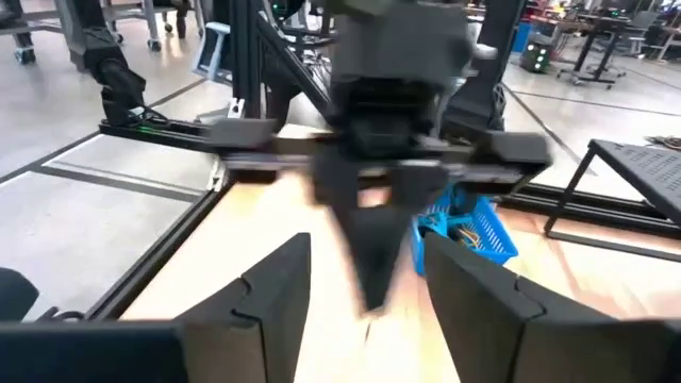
Looking at this photo, would you say the spot at (579, 245) is nearer to the camera than the spot at (410, 114)? Return a boolean. False
How much is the distance from the spot at (410, 114) to the spot at (87, 162) (m)? Round it. They're about 2.5 metres apart.
camera to the spot at (576, 26) distance pls
In m, please. Round it. Somewhere near 4.7 metres.
Where along the depth axis is the spot at (87, 162), counting from the camera (m)? Round it. Maybe 2.1 metres.
Tell me the distance from the viewpoint to the spot at (601, 79). In m, please. Round it. Estimated at 4.9 metres.
Does the spot at (384, 73) lie farther from the camera than the spot at (101, 168)? Return a boolean. False
Length of the straight line joining the spot at (579, 245) and the spot at (576, 26) (m)? Round it. Roughly 5.6 metres.
How far is the spot at (601, 79) away from the spot at (101, 168) (m)? Round it. I get 6.1 metres.
